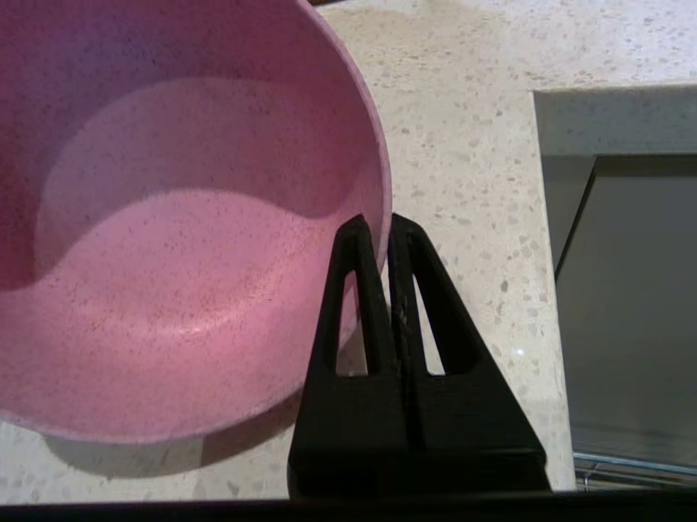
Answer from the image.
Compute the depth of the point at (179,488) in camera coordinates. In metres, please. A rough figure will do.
approx. 0.13 m
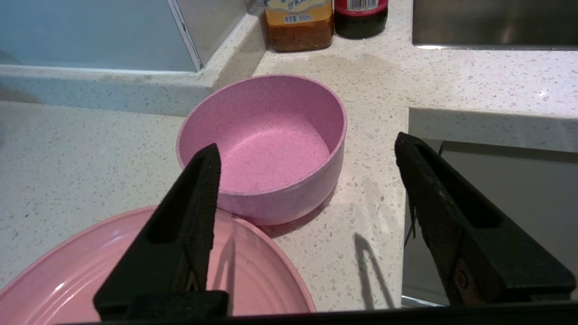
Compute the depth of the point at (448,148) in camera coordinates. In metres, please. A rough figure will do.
approx. 0.30 m
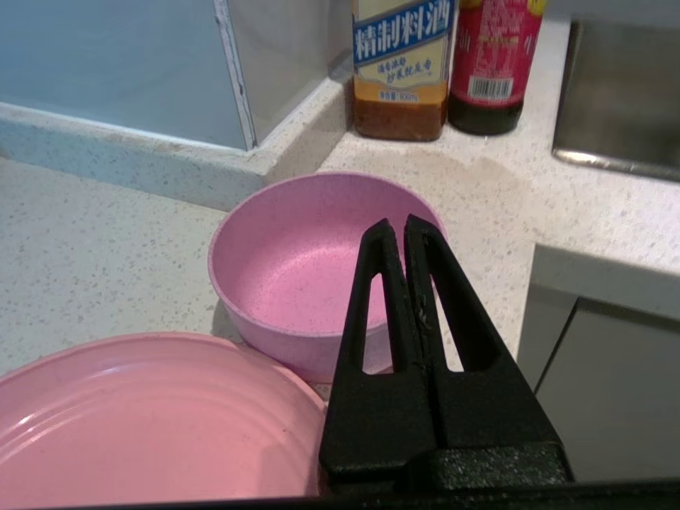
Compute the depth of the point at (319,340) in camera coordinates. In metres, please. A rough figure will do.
approx. 0.18 m
